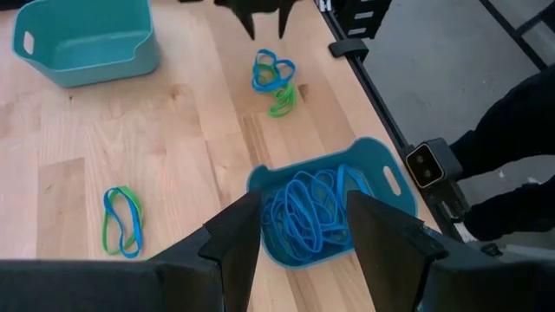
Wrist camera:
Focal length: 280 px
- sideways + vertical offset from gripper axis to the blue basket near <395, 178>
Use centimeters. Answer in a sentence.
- In the tool frame, pointing the fingers straight at the blue basket near <395, 178> calls for a shift of 10.9 cm right and 6.3 cm down.
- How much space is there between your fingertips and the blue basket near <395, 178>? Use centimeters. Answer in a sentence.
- The gap between the jaw tips and the blue basket near <395, 178> is about 21.2 cm.
